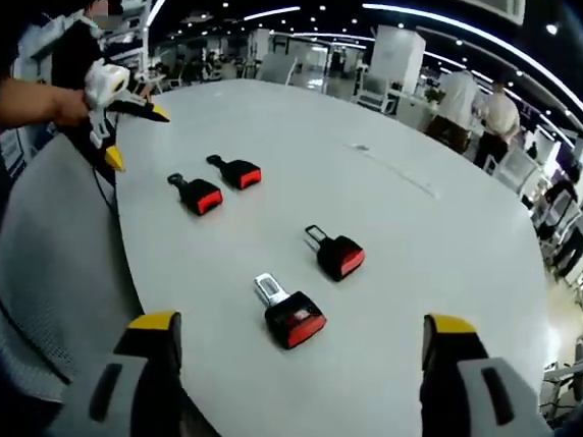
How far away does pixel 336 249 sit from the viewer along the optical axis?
0.255m

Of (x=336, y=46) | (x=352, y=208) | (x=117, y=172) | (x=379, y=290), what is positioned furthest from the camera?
(x=336, y=46)

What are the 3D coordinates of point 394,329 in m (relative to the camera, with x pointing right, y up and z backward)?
(0.119, -0.127, -0.204)

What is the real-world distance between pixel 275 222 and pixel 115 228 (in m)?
0.296

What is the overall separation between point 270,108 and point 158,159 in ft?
1.713

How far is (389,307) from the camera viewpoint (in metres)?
0.226

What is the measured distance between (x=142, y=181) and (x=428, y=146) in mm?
935

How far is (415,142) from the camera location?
69.5 centimetres

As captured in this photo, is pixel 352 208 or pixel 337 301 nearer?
pixel 337 301

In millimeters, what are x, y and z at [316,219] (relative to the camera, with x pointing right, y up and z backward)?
(38, -2, -329)

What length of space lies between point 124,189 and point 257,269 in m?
0.349

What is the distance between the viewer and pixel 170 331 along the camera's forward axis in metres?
0.064

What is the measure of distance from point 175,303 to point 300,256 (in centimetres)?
16.6

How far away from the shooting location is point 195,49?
3.546 meters

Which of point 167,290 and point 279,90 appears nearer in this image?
point 167,290

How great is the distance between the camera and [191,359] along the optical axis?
0.165m

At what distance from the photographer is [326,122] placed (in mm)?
699

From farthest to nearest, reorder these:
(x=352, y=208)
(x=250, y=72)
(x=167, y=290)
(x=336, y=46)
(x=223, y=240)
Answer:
(x=250, y=72) → (x=336, y=46) → (x=352, y=208) → (x=223, y=240) → (x=167, y=290)

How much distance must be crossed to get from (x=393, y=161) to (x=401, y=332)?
45.5 centimetres

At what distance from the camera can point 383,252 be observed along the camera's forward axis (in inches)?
11.41

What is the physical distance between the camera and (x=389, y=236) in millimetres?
313

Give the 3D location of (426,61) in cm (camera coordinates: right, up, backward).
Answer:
(295.7, 348.3, -308.5)

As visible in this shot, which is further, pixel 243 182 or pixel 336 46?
pixel 336 46
